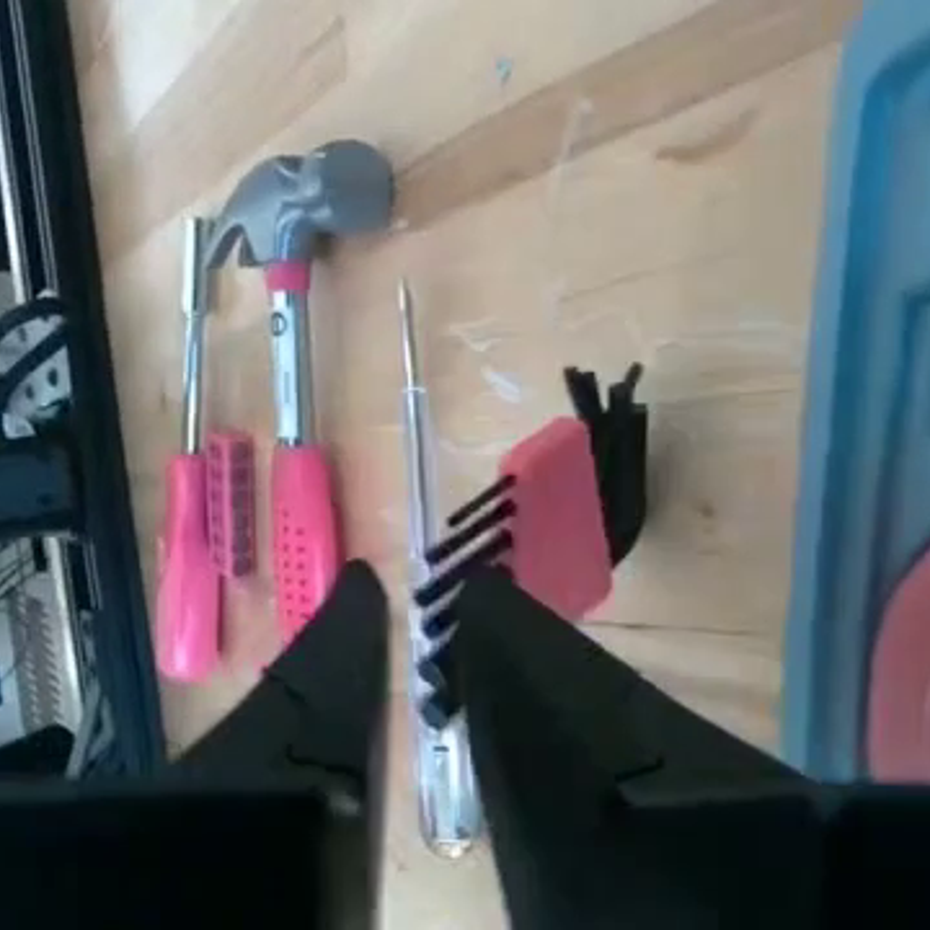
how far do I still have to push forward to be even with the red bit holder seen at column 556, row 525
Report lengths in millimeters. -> 13 mm.
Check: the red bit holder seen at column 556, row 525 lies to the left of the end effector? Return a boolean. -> False
